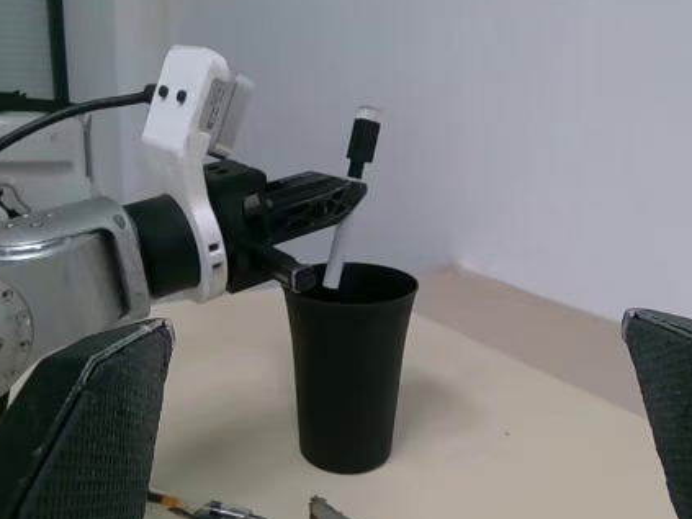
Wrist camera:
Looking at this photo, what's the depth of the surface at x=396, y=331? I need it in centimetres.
37.6 cm
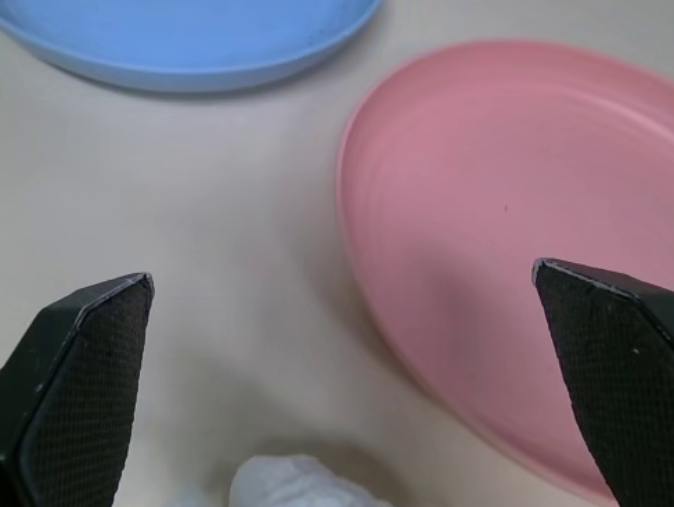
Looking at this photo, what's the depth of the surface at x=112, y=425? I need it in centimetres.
7.7 cm
